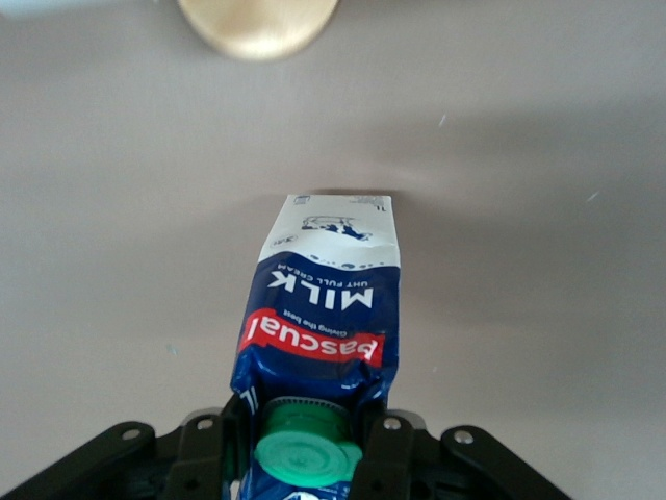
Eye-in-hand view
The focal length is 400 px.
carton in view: True.
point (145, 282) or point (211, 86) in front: point (211, 86)
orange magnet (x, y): Can't see any orange magnet.
